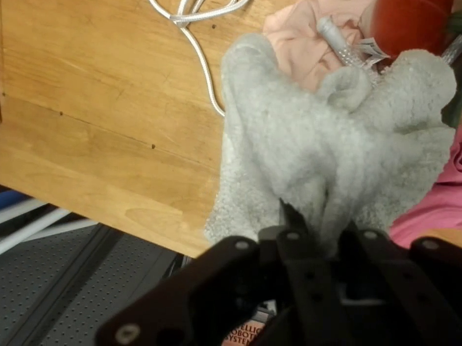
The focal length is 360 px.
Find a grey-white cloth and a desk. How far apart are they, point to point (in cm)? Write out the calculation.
Grey-white cloth: pixel (303, 126), depth ≈ 14.4 cm
Desk: pixel (93, 92), depth ≈ 46.2 cm
Difference across the image ≈ 23.5 cm
Depth difference = 46.2 - 14.4 = 31.8 cm
Total distance = √(difference across the image² + depth difference²) = √(23.5² + 31.8²) = 39.5 cm
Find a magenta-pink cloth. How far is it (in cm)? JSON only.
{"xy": [449, 194], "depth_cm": 36.8}
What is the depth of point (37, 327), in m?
0.872
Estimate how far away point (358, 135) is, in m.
0.138
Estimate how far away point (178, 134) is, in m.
0.458
